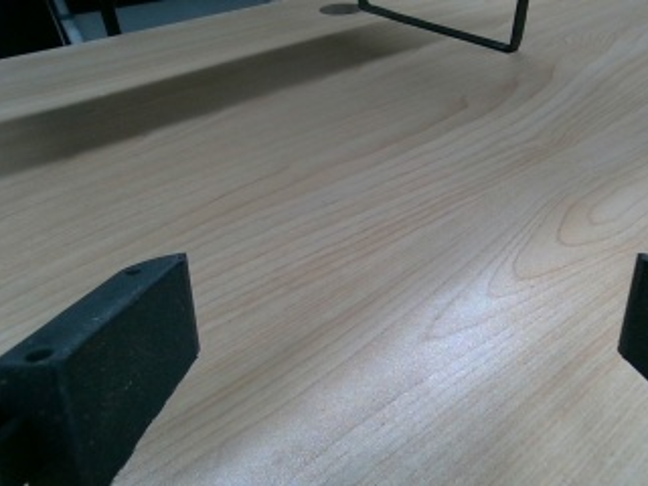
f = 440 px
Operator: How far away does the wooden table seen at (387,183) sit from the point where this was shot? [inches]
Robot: 12.6 in
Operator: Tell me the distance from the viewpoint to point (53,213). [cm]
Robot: 32.5 cm
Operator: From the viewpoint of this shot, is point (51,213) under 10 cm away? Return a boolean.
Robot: false
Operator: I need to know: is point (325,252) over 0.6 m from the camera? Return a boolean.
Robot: false
